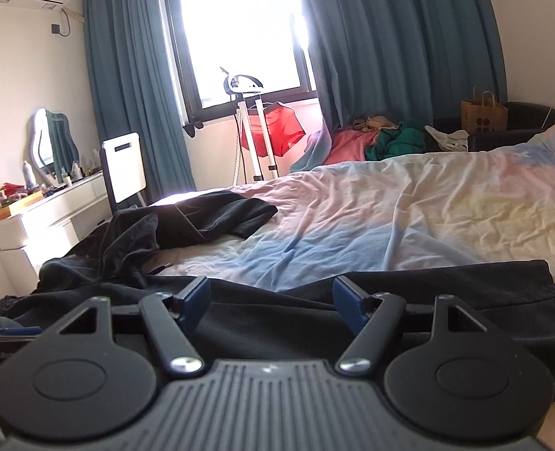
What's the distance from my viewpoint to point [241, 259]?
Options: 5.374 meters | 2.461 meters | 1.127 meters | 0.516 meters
0.516 meters
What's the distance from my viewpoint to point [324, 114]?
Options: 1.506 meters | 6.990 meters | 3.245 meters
1.506 meters
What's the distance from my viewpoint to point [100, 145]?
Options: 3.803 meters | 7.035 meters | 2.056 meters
2.056 meters
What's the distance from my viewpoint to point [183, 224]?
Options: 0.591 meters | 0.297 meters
0.591 meters
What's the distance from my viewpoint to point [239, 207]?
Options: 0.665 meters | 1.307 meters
0.665 meters
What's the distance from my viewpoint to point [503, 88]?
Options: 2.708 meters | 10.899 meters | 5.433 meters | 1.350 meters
1.350 meters
